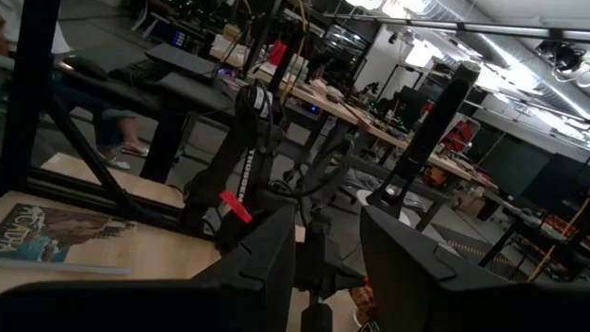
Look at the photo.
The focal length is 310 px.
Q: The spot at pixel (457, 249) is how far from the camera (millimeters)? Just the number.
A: 3506
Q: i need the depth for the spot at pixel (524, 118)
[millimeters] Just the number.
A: 5000
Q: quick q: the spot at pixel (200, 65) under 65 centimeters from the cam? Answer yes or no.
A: no
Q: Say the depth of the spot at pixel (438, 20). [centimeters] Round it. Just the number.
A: 458
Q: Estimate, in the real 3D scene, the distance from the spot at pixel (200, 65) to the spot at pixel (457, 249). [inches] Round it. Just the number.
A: 137
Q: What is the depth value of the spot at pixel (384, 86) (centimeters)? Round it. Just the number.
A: 538
